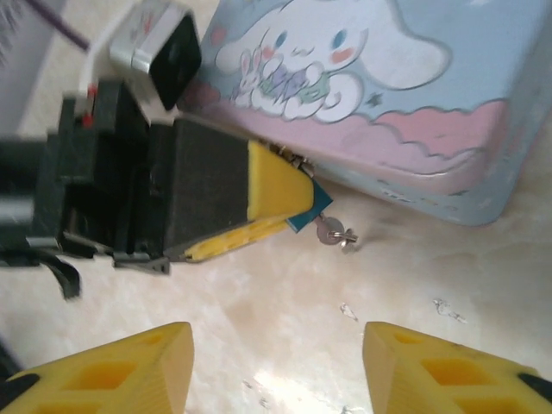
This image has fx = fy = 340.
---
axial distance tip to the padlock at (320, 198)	0.084 metres
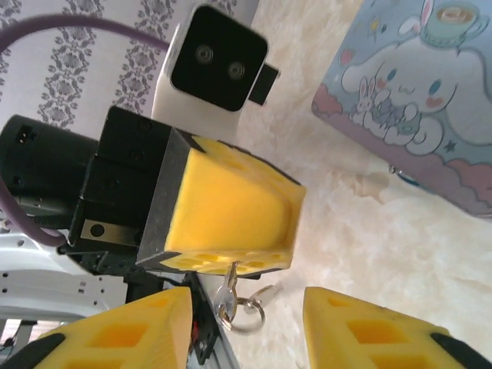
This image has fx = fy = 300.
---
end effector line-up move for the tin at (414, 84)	right: 0.096 metres; up: 0.051 metres
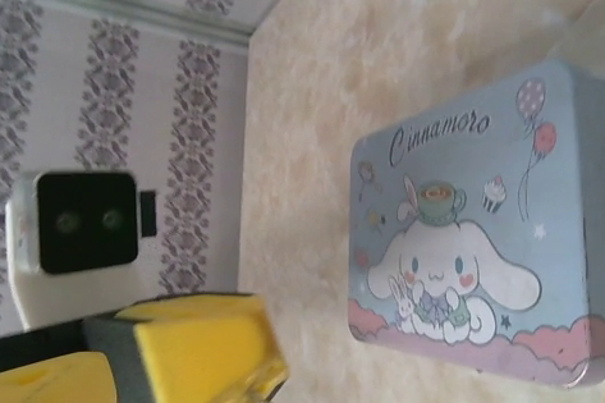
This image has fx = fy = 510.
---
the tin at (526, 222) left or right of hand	right
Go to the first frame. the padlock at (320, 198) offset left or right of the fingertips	right: 0.021 metres
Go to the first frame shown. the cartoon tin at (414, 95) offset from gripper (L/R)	right: 0.046 metres
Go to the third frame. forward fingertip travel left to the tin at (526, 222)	0.111 metres
